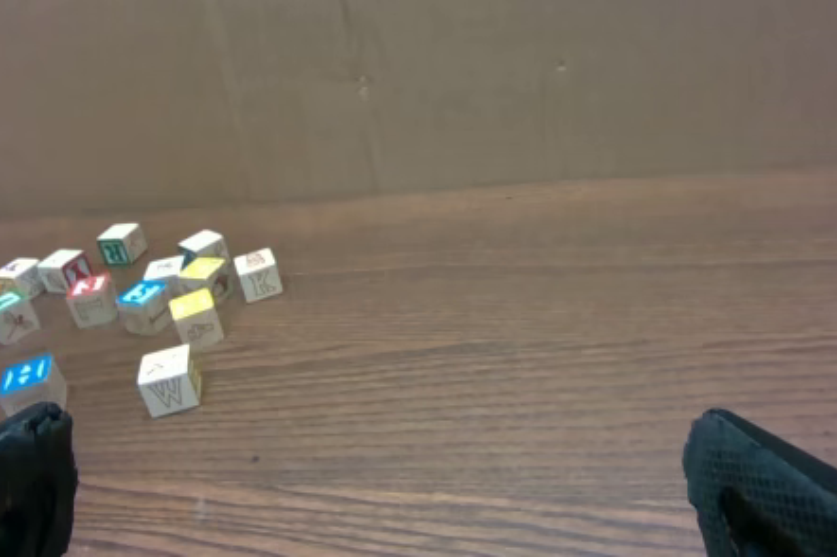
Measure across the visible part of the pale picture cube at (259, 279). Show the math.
Physical size: about 3.9 cm
Opposite edges: (252, 252), (265, 298)
Size in pixels = sqrt((265 - 252)^2 + (298 - 252)^2) = 48 px
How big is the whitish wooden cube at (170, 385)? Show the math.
Physical size: about 4.0 cm
Opposite edges: (161, 350), (177, 411)
Size in pixels = sqrt((177 - 161)^2 + (411 - 350)^2) = 63 px
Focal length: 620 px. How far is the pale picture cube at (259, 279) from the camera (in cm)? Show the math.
Depth = focal length * physical size / size in pixels = 620 * 3.9 / 48 = 50.4 cm
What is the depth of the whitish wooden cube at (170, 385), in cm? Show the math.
Depth = focal length * physical size / size in pixels = 620 * 4.0 / 63 = 39.4 cm
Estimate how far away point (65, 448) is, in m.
0.093
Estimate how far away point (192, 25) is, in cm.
62.4
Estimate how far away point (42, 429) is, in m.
0.086
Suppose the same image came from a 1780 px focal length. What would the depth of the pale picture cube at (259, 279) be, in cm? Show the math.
Depth = focal length * physical size / size in pixels = 1780 * 3.9 / 48 = 144.6 cm
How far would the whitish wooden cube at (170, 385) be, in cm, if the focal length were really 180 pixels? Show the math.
Depth = focal length * physical size / size in pixels = 180 * 4.0 / 63 = 11.4 cm
